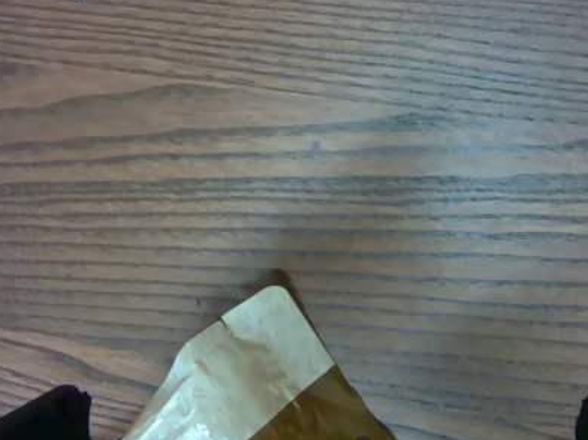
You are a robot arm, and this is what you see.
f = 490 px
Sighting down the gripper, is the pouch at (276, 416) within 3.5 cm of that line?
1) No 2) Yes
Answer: 1
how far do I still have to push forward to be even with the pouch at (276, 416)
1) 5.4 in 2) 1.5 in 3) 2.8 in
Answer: 3
